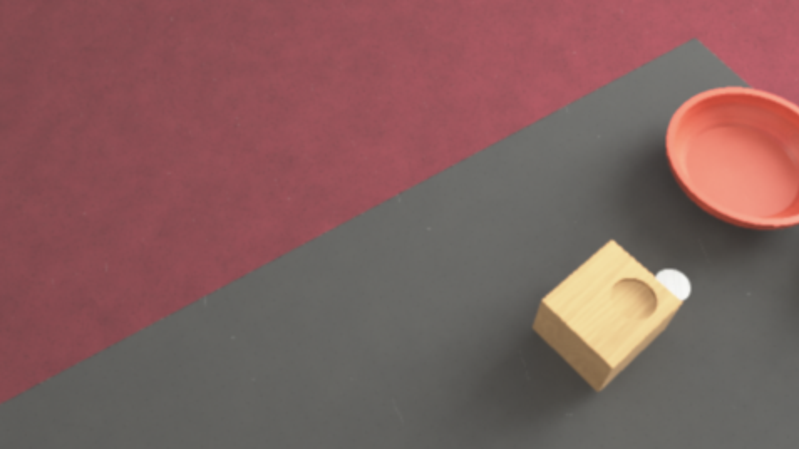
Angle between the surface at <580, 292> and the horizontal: 0 degrees
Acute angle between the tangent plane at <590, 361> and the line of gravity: 1 degree
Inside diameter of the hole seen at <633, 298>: 1.1 inches
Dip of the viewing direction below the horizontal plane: 60 degrees
